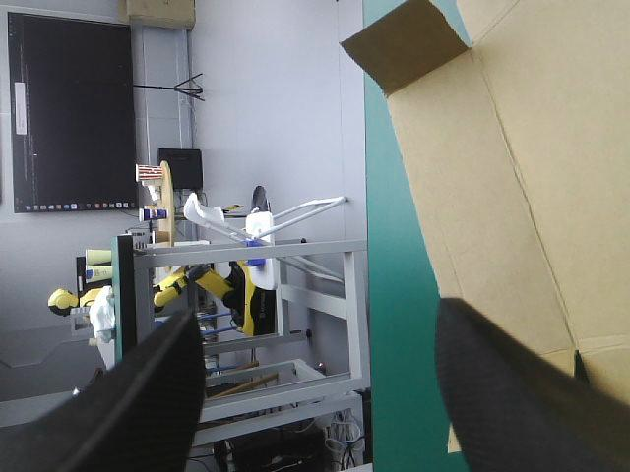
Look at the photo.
Of the surface at 331,244 and the surface at 485,129, the shallower in depth is the surface at 485,129.
The distance from the camera to the surface at 370,456 exceeds that to the surface at 456,285 by 156 centimetres.
The distance from the camera to the surface at 137,22 is 629 centimetres.
The estimated depth of the surface at 323,373 from the camera is 233 centimetres.
Seen from the camera, the surface at 59,30 lies at a depth of 595 centimetres.
